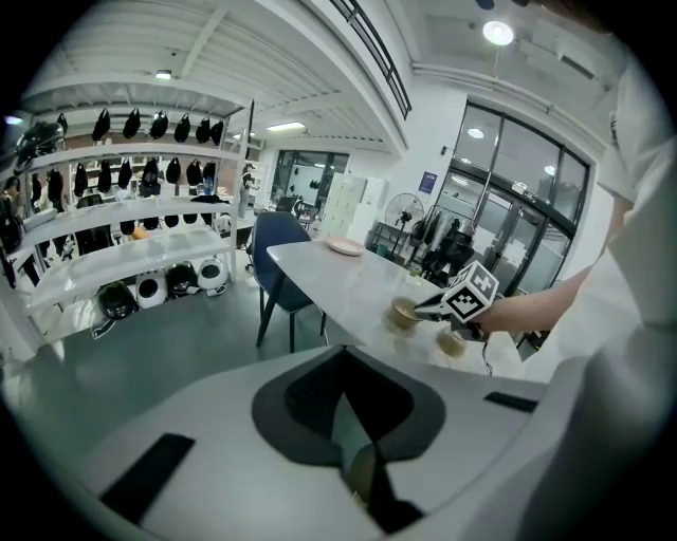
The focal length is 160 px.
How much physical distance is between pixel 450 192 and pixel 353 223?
7.762 feet

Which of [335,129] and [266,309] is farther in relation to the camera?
[335,129]

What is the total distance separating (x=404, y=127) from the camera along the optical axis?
7.928 feet

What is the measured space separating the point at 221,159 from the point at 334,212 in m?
2.961

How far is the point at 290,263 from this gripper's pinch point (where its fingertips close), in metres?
0.552

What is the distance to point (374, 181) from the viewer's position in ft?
11.021

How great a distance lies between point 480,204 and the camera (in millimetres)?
2766

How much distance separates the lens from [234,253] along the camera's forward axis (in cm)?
135.7

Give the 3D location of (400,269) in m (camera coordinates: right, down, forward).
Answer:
(0.341, -0.001, 0.906)

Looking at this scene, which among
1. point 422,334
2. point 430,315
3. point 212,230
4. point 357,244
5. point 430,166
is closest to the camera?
point 430,315

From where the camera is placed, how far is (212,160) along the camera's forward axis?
1169 millimetres

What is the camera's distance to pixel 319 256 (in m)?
0.757

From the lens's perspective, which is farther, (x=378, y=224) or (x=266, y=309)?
(x=378, y=224)

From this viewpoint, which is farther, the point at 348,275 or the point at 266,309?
the point at 266,309

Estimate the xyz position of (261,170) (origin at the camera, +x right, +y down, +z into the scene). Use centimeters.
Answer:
(-305.1, -379.7, 514.9)

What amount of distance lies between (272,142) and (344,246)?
22.250ft

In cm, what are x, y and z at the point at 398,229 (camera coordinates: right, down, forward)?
(130.1, -94.0, 354.8)

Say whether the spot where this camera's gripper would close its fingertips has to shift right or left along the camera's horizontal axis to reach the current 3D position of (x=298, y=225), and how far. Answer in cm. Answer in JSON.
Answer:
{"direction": "left", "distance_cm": 32.0}

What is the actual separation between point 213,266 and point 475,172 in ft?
16.070

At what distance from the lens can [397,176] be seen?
3362 millimetres

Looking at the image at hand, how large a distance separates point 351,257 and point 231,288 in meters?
1.229

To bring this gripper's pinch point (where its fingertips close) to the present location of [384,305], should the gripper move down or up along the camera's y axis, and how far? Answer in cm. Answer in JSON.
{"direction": "down", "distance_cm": 6.9}

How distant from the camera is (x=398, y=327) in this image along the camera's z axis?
0.451 m

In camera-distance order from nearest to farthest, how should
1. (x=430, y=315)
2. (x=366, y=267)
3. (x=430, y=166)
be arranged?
(x=430, y=315) → (x=366, y=267) → (x=430, y=166)

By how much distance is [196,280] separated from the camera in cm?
119.5

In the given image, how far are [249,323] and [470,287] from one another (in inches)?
52.04

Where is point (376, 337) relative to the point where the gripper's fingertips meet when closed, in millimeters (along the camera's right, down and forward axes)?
(80, 121, 282)
